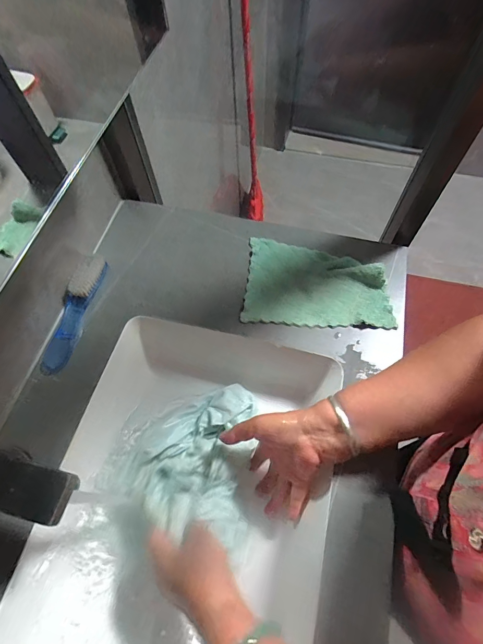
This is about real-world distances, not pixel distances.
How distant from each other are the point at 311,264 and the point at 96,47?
5.128ft

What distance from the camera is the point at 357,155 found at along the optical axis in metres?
1.516

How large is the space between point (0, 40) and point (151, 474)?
6.455 ft

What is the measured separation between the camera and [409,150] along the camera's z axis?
1.440 meters

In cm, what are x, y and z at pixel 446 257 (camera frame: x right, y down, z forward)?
(77.3, -24.3, 133.2)

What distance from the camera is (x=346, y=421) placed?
39.7 centimetres

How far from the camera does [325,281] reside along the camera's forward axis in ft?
1.803

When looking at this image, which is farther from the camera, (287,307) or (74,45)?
(74,45)

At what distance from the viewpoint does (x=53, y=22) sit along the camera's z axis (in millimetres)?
1423

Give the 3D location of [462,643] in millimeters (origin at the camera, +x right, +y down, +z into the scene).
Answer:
(167, 242, 266)

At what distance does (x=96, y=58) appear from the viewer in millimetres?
1513

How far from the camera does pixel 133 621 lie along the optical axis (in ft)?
1.541

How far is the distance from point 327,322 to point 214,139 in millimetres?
942

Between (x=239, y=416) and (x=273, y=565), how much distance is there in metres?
0.198

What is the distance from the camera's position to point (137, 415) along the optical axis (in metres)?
0.577

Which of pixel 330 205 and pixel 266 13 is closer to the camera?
pixel 266 13

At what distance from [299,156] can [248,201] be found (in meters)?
0.403

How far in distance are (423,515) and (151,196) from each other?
651 mm

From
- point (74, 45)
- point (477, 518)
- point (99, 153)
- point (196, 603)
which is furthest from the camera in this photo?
point (74, 45)

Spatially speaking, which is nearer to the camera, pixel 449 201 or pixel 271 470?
pixel 271 470

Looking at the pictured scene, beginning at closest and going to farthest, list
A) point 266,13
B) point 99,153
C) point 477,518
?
point 477,518, point 99,153, point 266,13

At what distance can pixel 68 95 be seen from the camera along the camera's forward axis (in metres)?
1.696

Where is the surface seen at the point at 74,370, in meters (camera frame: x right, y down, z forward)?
(-0.241, 0.070, 0.512)
